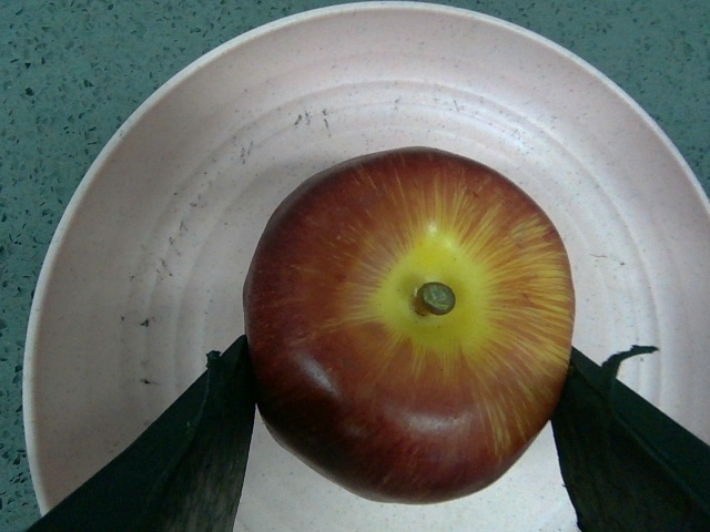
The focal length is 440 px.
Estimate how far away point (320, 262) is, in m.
0.08
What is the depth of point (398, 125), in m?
0.16
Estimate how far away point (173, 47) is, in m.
0.16
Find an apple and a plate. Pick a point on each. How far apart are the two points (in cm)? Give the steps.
Apple: pixel (411, 294), depth: about 8.3 cm
Plate: pixel (316, 89), depth: about 14.5 cm
Difference in the image plane: about 6.8 cm
Depth difference = 14.5 - 8.3 = 6.2 cm
Straight-line distance = sqrt(difference in the image plane^2 + depth difference^2) = sqrt(6.8^2 + 6.2^2) = 9.2 cm
